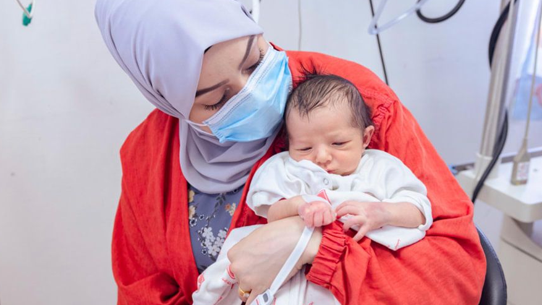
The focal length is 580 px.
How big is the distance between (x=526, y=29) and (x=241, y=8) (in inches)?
58.8

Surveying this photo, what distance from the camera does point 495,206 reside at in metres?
1.67

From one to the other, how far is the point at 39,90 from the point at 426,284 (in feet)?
3.62

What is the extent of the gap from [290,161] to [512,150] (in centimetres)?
157

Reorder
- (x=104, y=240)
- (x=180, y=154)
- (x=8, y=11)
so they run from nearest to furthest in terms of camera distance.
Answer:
(x=180, y=154)
(x=8, y=11)
(x=104, y=240)

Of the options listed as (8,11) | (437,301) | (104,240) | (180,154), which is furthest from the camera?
(104,240)

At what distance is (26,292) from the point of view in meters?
1.62

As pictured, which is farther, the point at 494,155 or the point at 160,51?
the point at 494,155

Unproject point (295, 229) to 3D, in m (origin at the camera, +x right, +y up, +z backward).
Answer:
(0.04, -0.12, -0.93)

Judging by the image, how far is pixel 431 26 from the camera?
1.99 meters

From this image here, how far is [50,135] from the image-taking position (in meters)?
1.55

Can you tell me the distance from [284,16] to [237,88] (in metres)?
0.84

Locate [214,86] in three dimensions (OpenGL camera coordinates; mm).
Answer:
(-93, 109, -964)

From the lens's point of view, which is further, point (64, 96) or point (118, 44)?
point (64, 96)

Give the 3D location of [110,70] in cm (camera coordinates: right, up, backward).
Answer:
(-44, 22, -158)

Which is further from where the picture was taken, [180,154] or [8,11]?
[8,11]

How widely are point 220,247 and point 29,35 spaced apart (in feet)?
2.58

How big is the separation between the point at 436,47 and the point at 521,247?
73 centimetres

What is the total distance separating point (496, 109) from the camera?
1.62 meters

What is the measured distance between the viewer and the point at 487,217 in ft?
7.59

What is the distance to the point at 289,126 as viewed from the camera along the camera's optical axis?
3.32 feet

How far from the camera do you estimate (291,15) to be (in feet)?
5.81

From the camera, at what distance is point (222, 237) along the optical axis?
107cm
